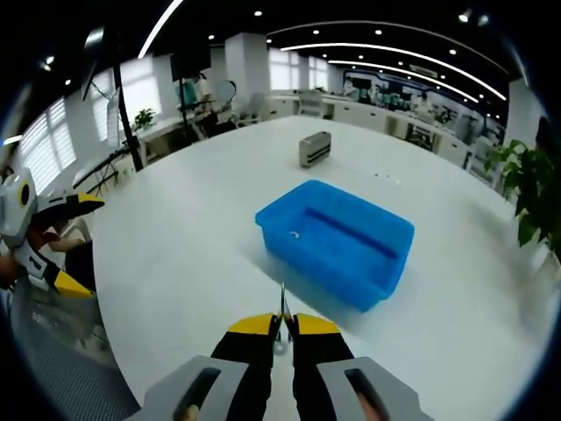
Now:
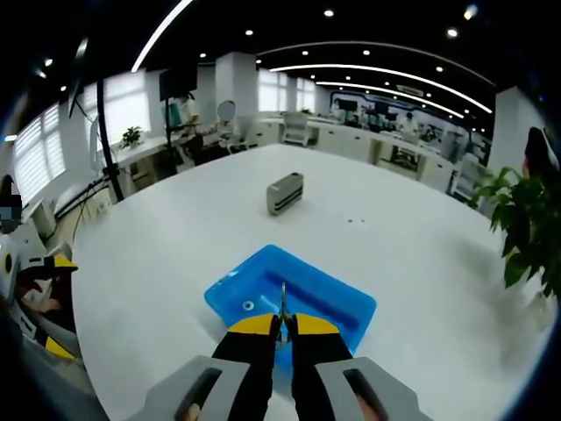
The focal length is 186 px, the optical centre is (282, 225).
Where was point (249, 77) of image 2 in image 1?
[260, 57]
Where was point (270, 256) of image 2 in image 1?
[311, 190]
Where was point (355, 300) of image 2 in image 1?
[395, 227]
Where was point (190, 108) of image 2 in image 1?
[202, 87]
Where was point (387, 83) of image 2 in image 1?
[400, 63]
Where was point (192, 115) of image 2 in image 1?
[204, 94]
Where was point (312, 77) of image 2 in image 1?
[324, 56]
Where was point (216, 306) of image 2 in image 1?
[268, 229]
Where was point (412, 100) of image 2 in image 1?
[426, 81]
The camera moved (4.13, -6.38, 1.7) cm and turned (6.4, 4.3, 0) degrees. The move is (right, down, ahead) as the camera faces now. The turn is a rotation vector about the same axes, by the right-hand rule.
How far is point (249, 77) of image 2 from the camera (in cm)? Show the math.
Match in image 1: (260, 57)
Lens distortion: too large to triangulate
Estimated depth ≈ 317.7 cm
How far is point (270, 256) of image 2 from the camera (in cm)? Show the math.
Match in image 1: (311, 190)
Lens distortion: small
Without the rotation = (311, 190) rotated by (-6.4, -4.3, 0) degrees = (297, 211)
Parallax in y = 211 - 256 = -45 px
Pixels from centre = 211 - 225 = -14 px
Depth = (focal length × move down - pixels from centre × move ahead) / parallax = (186 × (-6.38) - (-14) × 1.7) / (-45) = (-1186.68 - (-23.8)) / (-45) = -1162.88 / (-45) = 25.8 cm
